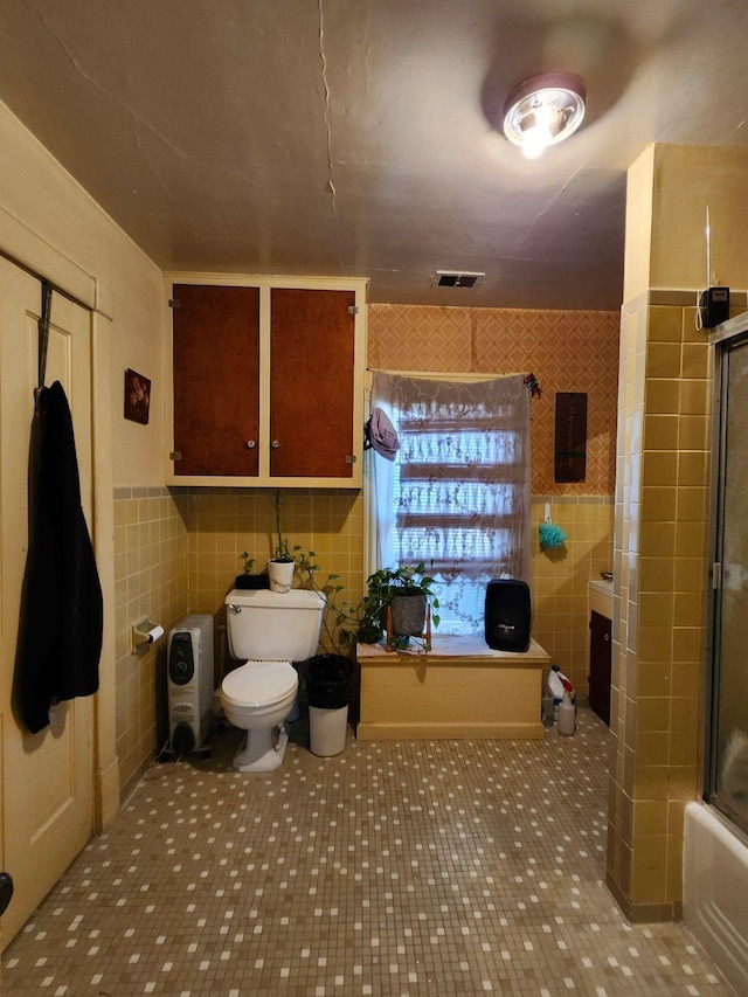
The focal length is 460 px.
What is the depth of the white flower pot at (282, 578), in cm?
249.4
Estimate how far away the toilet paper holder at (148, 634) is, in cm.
199.2
